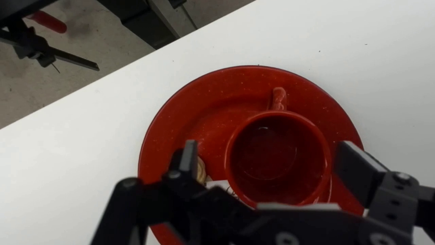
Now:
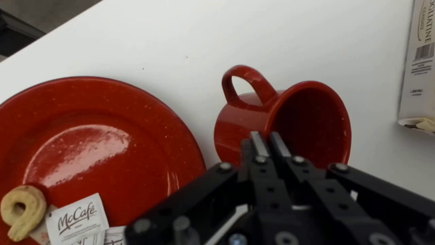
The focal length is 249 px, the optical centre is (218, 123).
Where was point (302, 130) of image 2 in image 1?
out of view
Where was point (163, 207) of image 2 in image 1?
on the gripper
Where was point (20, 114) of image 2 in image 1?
[206, 90]
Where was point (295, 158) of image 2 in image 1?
on the gripper
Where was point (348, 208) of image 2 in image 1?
on the gripper
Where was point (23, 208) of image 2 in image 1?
hidden
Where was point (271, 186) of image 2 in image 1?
on the gripper
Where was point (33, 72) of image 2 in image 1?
[215, 55]
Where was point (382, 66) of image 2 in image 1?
out of view
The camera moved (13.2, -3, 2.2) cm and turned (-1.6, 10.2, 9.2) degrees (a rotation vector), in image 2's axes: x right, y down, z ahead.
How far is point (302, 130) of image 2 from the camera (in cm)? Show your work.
In image 1: out of view, so can't triangulate
Estimated depth ~ 22.8 cm
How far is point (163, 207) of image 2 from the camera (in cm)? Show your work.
In image 1: it moves with the camera, so can't triangulate
Estimated depth ~ 9.2 cm
